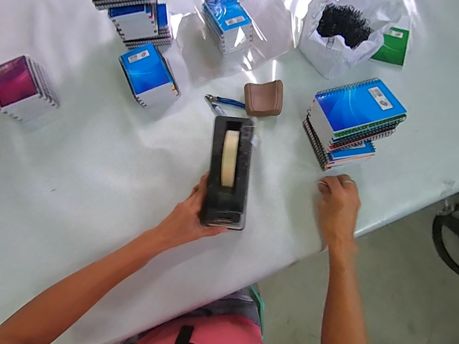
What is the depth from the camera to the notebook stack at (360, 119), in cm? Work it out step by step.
Opposite edges: (307, 136), (403, 106)
Physical span parallel to the image plane ≈ 20.2 cm
Apparent span = √((403 - 307)² + (136 - 106)²) = 101 px
Focal length ≈ 200 px
Depth = focal length × physical span / apparent span = 200 × 20.2 / 101 = 40.0 cm
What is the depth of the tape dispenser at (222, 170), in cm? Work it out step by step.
Opposite edges: (231, 116), (220, 226)
Physical span parallel to the image plane ≈ 19.6 cm
Apparent span = √((231 - 220)² + (226 - 116)²) = 111 px
Depth = focal length × physical span / apparent span = 200 × 19.6 / 111 = 35.3 cm
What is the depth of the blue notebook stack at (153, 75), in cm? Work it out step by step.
Opposite edges: (138, 48), (161, 104)
Physical span parallel to the image plane ≈ 14.9 cm
Apparent span = √((161 - 138)² + (104 - 48)²) = 61 px
Depth = focal length × physical span / apparent span = 200 × 14.9 / 61 = 48.9 cm
